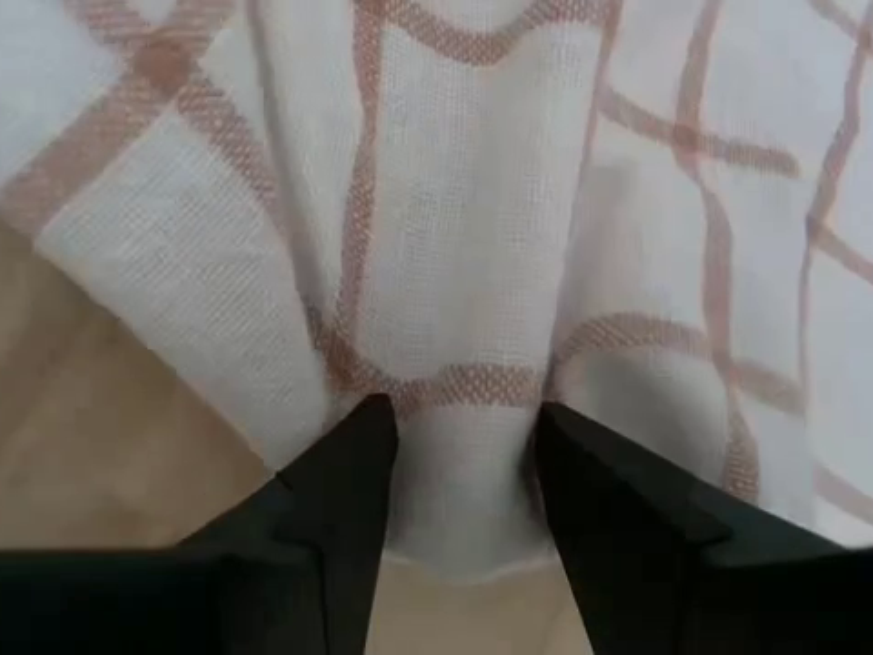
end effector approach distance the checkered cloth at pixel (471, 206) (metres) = 0.007
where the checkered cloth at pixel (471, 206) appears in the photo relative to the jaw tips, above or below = above
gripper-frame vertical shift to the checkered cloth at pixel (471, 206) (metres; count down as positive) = -0.041
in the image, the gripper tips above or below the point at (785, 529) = above
